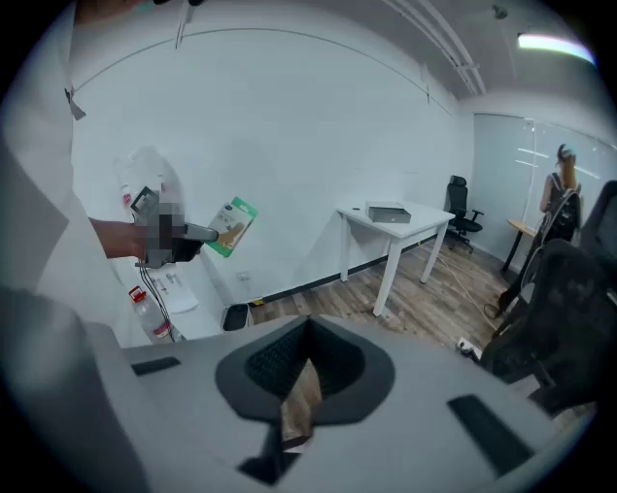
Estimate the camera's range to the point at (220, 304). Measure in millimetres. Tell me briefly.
The point at (220, 304) appears at a camera distance of 908 millimetres.

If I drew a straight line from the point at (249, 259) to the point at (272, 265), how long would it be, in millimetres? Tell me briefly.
As the crow flies, the point at (249, 259) to the point at (272, 265) is 171 millimetres.

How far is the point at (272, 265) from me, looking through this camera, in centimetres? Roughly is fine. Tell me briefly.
The estimated depth of the point at (272, 265) from the camera is 103 centimetres.

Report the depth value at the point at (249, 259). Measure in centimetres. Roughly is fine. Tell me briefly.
The range from the camera to the point at (249, 259) is 94 centimetres.

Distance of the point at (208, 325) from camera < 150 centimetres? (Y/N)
Y.

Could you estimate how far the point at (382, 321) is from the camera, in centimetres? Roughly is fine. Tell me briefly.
The point at (382, 321) appears at a camera distance of 96 centimetres.

